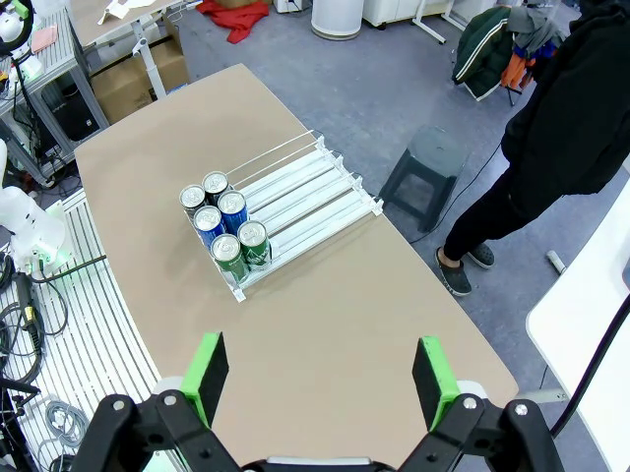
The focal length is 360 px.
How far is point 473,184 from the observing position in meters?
1.943

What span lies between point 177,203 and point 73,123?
5.225 feet

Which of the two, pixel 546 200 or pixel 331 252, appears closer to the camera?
pixel 331 252

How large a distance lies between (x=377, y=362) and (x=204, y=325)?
353mm

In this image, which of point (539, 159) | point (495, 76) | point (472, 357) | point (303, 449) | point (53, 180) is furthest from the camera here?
point (495, 76)

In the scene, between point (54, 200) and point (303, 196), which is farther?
point (54, 200)

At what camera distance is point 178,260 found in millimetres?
737

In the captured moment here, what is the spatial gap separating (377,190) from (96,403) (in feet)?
5.369

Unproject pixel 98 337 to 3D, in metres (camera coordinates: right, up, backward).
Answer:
(-0.557, -0.238, -0.780)

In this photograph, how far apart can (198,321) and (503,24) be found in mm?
2200

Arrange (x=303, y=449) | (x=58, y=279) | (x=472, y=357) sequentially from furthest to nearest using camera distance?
(x=58, y=279) → (x=472, y=357) → (x=303, y=449)

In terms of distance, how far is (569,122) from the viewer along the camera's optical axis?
2.078 ft

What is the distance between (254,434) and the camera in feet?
1.961

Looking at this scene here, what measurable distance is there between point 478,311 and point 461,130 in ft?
3.938

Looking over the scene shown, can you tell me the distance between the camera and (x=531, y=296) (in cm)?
168.9

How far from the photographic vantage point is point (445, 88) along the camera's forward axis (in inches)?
89.57

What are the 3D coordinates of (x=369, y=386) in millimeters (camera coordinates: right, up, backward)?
(108, -272, -641)

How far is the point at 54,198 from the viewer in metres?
1.770

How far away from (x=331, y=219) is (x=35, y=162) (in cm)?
192.4

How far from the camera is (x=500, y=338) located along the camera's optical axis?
1.596 m

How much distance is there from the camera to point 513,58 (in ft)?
5.780

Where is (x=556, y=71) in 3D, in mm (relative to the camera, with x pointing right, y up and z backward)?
(606, 436, -654)

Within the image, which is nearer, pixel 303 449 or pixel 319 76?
pixel 303 449
